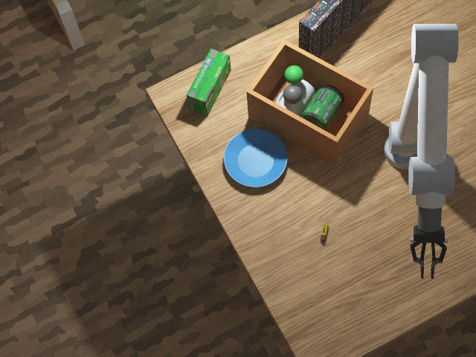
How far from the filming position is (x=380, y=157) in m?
3.044

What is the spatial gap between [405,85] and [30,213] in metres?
1.632

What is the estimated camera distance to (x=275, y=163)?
3.042 meters

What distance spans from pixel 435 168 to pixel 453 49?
0.911 feet

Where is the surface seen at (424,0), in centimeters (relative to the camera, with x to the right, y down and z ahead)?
(58.1, -55.6, 323.8)

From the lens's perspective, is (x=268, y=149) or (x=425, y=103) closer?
(x=425, y=103)

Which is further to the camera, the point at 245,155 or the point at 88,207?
the point at 88,207

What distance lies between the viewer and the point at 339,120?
3.090 meters

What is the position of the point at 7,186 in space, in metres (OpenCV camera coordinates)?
(-0.900, 0.031, 4.057)

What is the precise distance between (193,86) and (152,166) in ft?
3.463

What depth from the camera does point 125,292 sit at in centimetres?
387.4

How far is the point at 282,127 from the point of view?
3.023 m

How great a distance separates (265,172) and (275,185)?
0.050 m

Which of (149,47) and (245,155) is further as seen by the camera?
(149,47)

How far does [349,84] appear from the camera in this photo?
2.979 meters

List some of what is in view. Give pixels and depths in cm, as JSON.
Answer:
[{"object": "box", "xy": [209, 82], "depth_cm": 305.4}]

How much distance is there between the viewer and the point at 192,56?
4.240m

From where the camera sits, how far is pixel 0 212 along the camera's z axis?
401.7 centimetres
